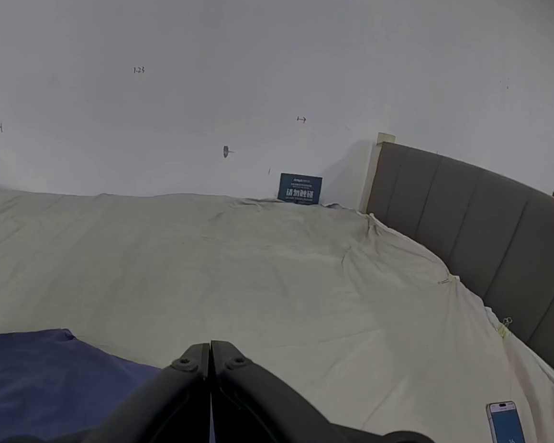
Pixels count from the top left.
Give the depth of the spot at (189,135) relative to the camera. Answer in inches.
about 35.6 in

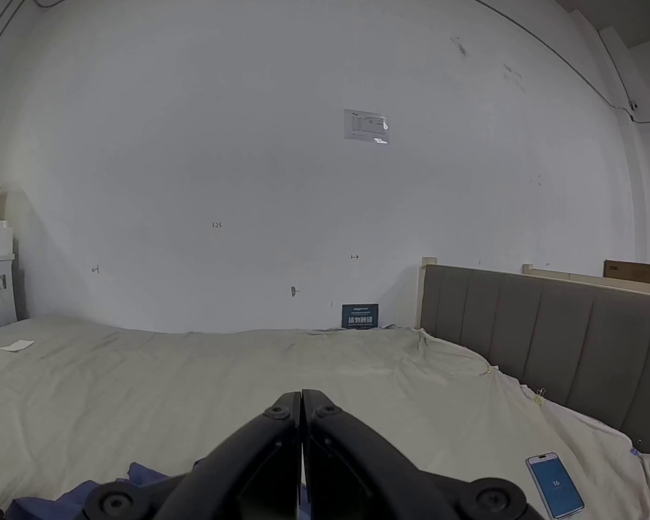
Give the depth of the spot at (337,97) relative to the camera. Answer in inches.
about 45.1 in

